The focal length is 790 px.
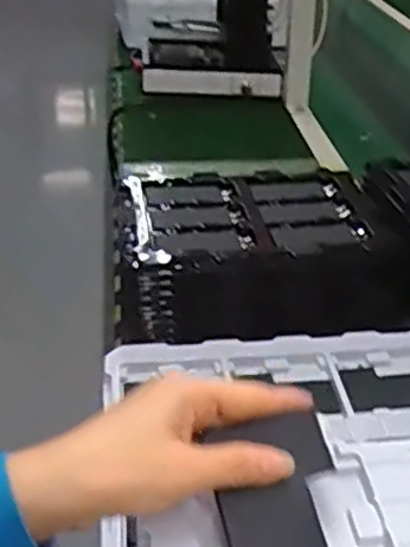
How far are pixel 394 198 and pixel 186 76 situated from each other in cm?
70.6

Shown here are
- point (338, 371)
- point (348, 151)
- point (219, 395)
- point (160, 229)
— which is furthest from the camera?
point (348, 151)

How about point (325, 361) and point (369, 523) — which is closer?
point (369, 523)

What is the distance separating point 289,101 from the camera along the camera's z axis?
1.44 m

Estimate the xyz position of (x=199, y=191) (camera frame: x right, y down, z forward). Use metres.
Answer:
(-0.005, -0.091, 0.906)

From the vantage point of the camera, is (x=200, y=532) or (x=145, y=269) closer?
(x=200, y=532)

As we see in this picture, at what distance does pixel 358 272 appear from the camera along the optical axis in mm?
761

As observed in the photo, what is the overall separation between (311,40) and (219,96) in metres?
0.20

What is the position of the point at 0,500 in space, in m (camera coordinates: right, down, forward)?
(-0.086, 0.096, 0.337)

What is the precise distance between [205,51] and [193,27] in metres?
0.07

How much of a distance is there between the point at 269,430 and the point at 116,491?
0.288ft

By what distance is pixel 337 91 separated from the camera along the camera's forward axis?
1.42m

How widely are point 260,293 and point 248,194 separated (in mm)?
167

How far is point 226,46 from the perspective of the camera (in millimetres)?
1455

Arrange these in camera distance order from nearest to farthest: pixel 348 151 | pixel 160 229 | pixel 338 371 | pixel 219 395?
pixel 219 395 → pixel 338 371 → pixel 160 229 → pixel 348 151

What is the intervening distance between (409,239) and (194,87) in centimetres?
78.2

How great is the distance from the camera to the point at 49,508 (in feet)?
1.11

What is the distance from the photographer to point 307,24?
143.0 centimetres

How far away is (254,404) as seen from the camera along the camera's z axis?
39.4cm

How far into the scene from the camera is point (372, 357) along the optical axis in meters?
0.74

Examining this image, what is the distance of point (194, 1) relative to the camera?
188.3 centimetres

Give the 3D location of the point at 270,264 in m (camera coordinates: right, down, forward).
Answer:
(0.065, -0.009, 0.778)

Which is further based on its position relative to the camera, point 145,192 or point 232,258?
point 145,192
